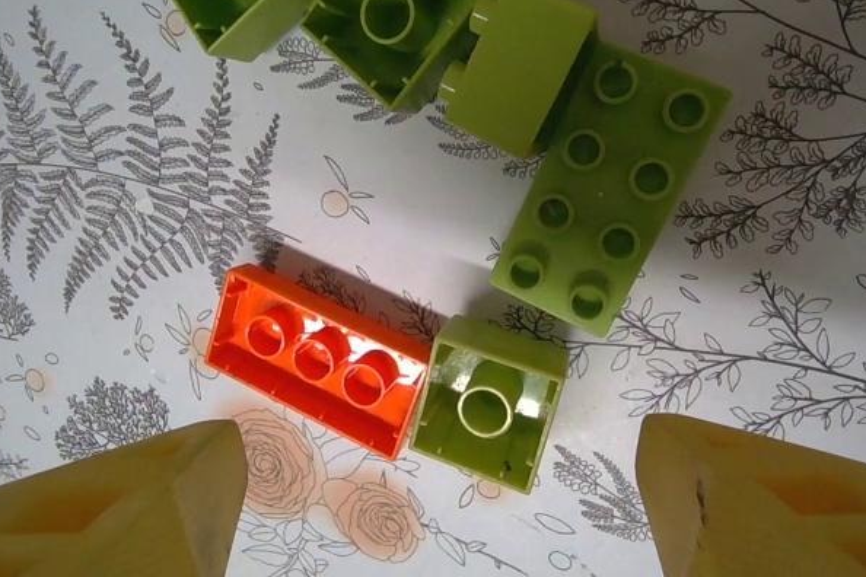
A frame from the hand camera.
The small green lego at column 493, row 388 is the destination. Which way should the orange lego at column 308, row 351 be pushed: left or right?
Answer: Right
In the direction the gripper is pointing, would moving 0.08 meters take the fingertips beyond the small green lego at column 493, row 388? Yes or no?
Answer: Yes
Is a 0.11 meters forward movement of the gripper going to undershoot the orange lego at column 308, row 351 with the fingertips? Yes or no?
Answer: No
